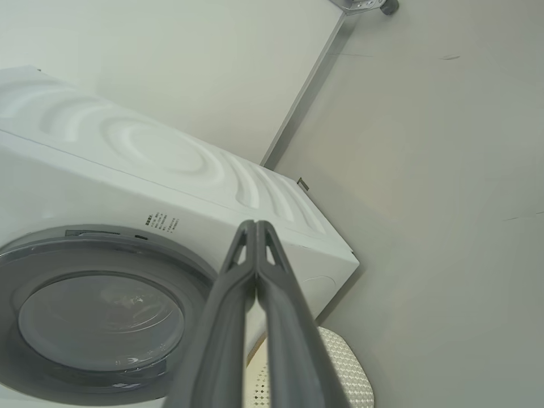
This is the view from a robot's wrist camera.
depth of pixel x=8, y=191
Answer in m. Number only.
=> 0.332
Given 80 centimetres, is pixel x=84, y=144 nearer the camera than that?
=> yes
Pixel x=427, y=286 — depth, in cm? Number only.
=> 50.8
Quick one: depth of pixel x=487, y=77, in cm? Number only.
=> 54.8
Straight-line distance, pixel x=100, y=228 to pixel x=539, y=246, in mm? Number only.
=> 625
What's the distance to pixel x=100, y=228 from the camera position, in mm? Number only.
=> 400
